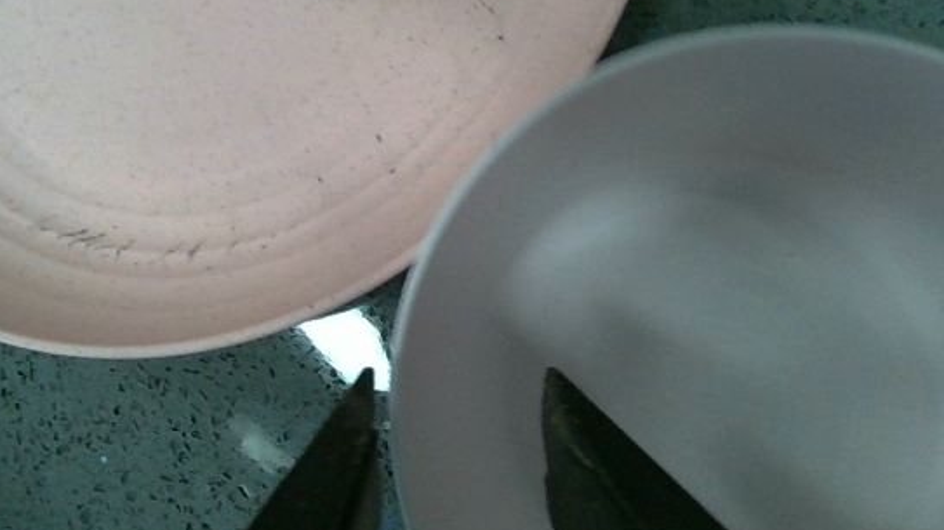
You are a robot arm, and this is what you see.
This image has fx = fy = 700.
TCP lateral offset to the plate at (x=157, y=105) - left 6.4 cm
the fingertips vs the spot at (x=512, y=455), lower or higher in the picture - higher
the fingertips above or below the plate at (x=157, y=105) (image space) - below
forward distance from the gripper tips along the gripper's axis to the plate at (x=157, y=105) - 8.5 cm
